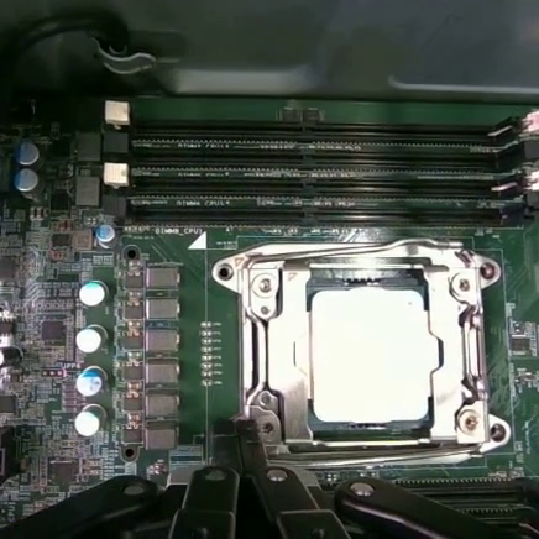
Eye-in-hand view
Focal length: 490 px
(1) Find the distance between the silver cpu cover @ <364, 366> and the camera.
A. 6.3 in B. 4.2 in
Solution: A
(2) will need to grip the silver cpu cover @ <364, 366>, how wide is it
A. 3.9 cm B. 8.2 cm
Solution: B
